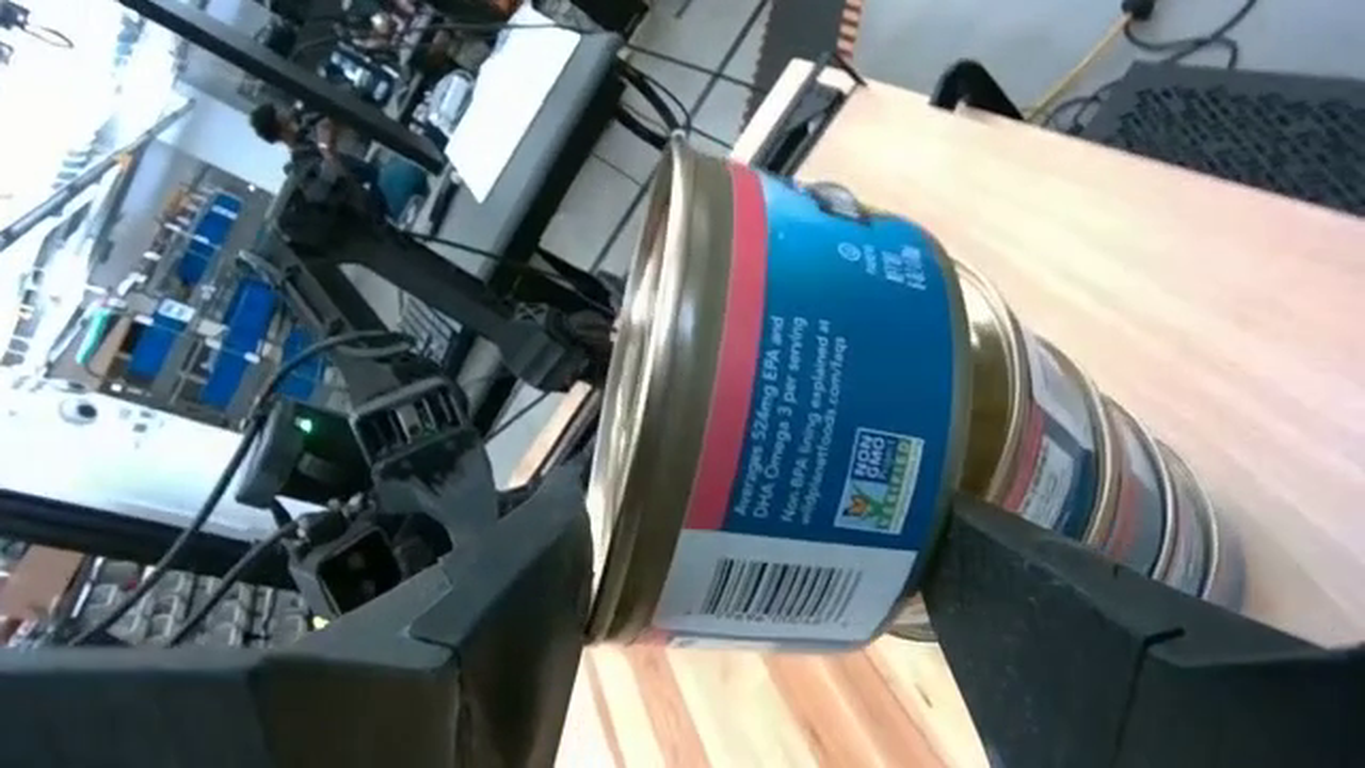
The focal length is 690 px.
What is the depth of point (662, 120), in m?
1.50
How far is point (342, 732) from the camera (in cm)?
4.3
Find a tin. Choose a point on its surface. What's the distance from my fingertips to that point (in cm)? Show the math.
Where the fingertips would meet: pixel (761, 508), depth ≈ 10.9 cm
Tin: pixel (775, 481), depth ≈ 8.8 cm
Forward = object depth - fingertip depth = 8.8 - 10.9 = -2.1 cm
Right of the fingertips ≈ 0.0 cm
Down from the fingertips ≈ -0.7 cm
Total distance = √(forward² + right² + down²) = √((-2.1)² + 0.0² + (-0.7)²) = 2.2 cm
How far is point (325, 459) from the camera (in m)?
0.42
